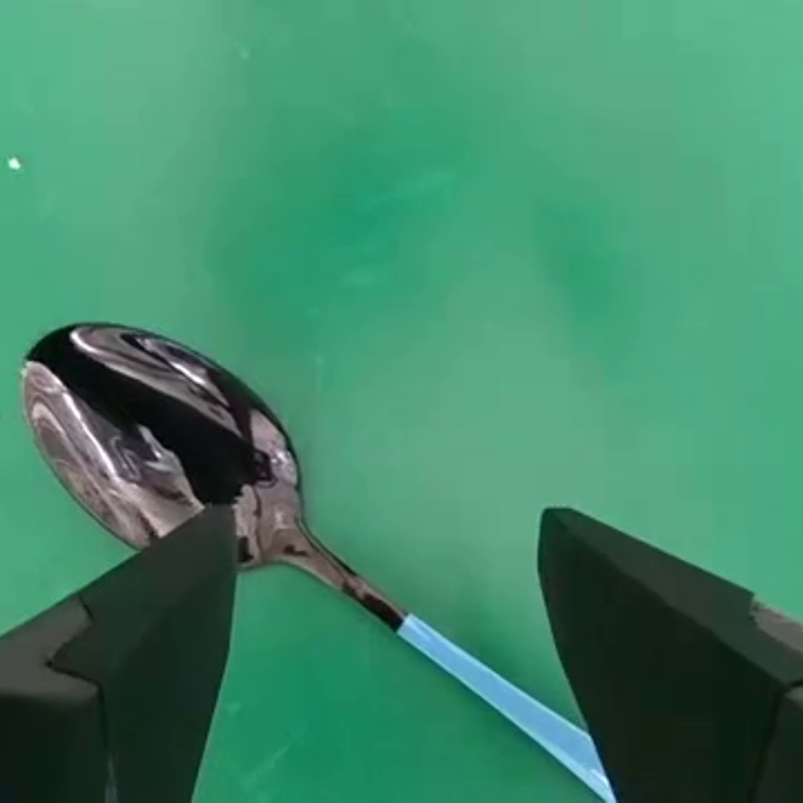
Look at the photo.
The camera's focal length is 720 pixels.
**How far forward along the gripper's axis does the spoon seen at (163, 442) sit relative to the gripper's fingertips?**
3.5cm

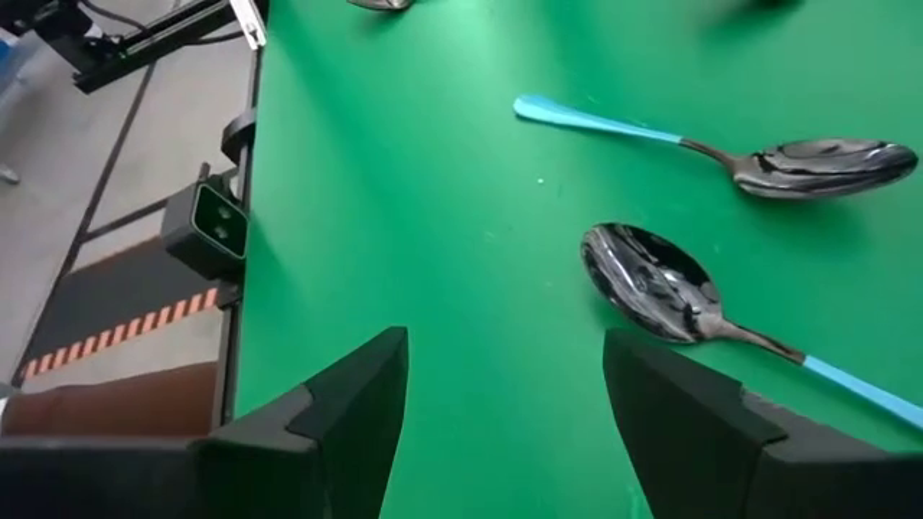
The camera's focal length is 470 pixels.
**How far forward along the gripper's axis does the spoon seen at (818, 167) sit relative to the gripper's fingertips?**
10.1cm

